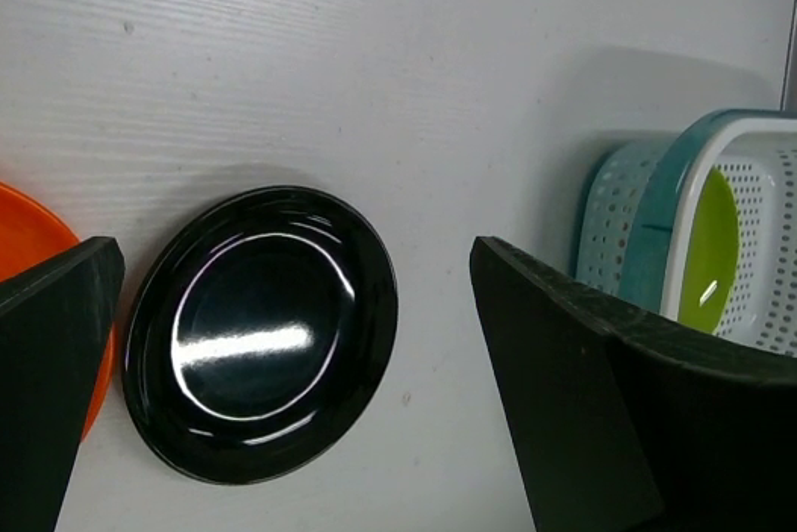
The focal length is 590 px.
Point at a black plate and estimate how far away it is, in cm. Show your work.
Location: (262, 331)
Edge pixels: (179, 470), (340, 201)
Apparent size = √((340 - 179)² + (470 - 201)²) = 313 px
Actual size ≈ 14.9 cm
Distance from the camera = focal length · actual size / apparent size = 590 · 14.9 / 313 = 28.1 cm
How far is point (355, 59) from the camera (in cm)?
31.5
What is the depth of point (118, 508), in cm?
27.8
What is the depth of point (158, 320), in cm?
26.2
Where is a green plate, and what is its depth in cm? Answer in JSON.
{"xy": [714, 240], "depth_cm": 46.8}
